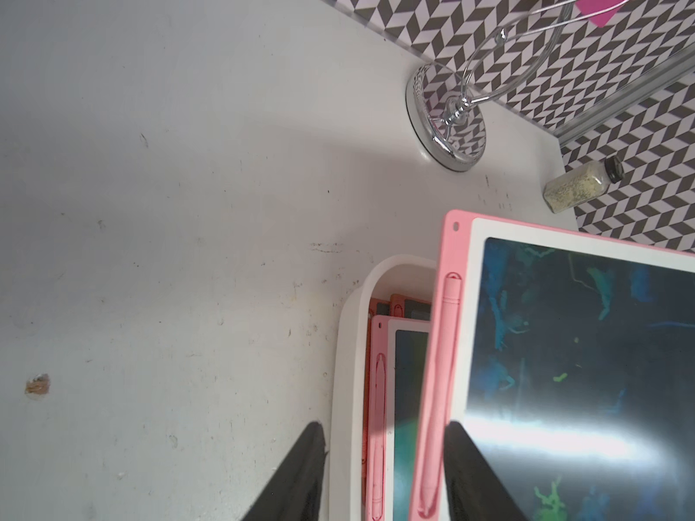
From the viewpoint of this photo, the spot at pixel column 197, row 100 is 0.29 m away.
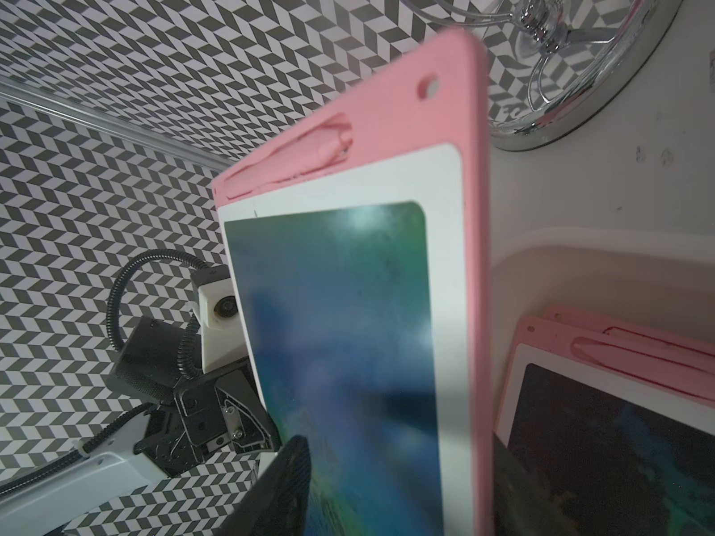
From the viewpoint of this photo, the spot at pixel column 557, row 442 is 0.15 m away.
